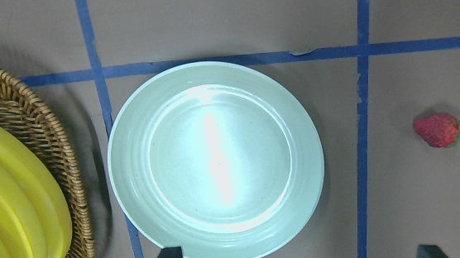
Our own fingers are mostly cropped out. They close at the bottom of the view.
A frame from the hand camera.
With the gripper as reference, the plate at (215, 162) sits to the left.
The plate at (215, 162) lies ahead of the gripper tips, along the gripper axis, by 21 centimeters.
